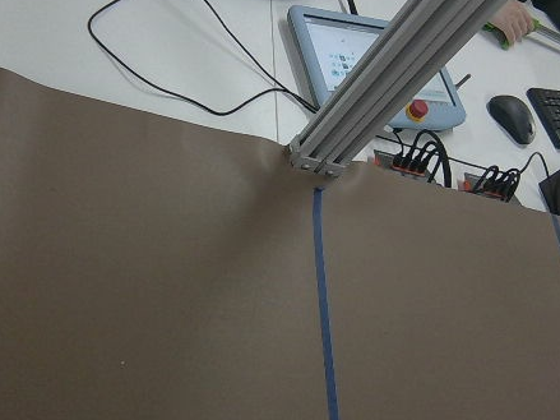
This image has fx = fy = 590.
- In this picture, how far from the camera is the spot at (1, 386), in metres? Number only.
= 0.452
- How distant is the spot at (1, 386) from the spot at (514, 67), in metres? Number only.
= 1.138
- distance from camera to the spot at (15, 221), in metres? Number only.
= 0.515
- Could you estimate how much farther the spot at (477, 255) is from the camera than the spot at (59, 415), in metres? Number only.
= 0.292
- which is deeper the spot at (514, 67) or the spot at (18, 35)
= spot at (514, 67)
